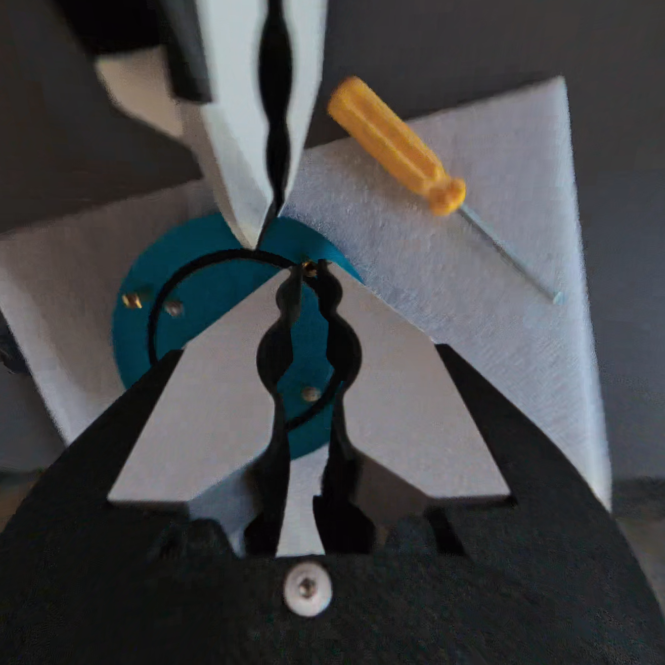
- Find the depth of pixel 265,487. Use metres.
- 0.074 m
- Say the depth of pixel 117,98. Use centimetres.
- 13.2 cm
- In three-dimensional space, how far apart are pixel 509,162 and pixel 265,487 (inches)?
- 6.8 in
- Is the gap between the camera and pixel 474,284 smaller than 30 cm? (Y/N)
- Y
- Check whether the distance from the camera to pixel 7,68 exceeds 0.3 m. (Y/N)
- N
